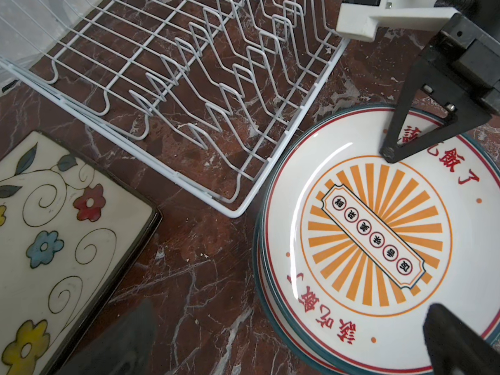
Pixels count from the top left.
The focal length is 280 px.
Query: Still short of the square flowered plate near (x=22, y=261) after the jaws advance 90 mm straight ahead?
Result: yes
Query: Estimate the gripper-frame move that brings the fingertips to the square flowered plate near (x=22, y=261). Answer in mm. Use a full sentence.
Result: Move the gripper 271 mm left, 125 mm down and 153 mm forward.
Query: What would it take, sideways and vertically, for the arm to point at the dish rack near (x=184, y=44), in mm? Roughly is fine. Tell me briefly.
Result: I'd say 154 mm left and 47 mm up.
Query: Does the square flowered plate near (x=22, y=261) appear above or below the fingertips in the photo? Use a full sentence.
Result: The square flowered plate near (x=22, y=261) appears above the fingertips in the photo.
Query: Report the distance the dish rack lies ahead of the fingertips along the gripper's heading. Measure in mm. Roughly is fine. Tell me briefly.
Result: About 394 mm, forward only.
